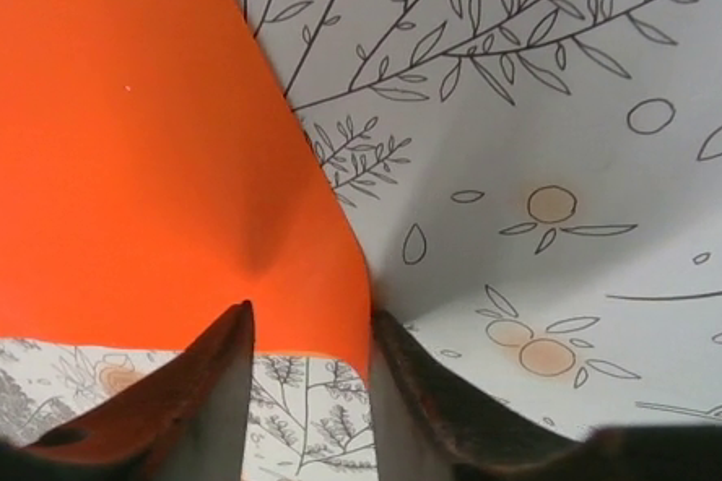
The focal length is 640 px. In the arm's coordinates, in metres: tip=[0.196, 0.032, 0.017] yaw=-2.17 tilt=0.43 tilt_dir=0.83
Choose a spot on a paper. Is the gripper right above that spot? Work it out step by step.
Paper: pixel (36, 96)
Spot straight below the gripper: (318, 303)
Error right in the image ≈ -0.067 m
Error up in the image ≈ 0.041 m
Image right, in the arm's axes = (cos(yaw), sin(yaw)) = (cos(-2.17), sin(-2.17)) = (-0.564, -0.826)
Image up, in the arm's axes = (-sin(yaw), cos(yaw)) = (0.826, -0.564)
Move = error right × image right + error up × image up = -0.067 × (-0.564, -0.826) + 0.041 × (0.826, -0.564) = (0.072, 0.032) m
Target = tip + move = (0.196, 0.032) + (0.072, 0.032) = (0.268, 0.064) m
Length of the move = √(0.072² + 0.032²) = 0.079 m
Lined up (within 0.02 m)? 0.079 ≥ 0.02, so no
